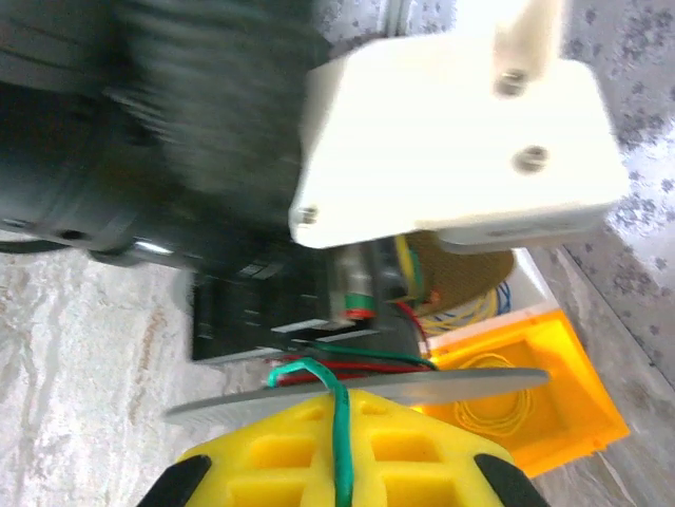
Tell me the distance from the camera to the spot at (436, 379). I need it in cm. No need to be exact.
16 centimeters
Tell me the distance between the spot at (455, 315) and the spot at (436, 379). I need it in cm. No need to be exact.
31 centimeters
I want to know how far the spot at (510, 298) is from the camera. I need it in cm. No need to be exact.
45 centimeters
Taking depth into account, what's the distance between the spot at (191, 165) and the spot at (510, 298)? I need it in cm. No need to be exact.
43 centimeters
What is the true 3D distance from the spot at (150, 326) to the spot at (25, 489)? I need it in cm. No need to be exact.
18 centimeters
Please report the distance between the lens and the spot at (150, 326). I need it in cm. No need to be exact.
46 centimeters
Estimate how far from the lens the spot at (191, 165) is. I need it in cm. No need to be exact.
9 centimeters
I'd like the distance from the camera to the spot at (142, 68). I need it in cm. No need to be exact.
7 centimeters
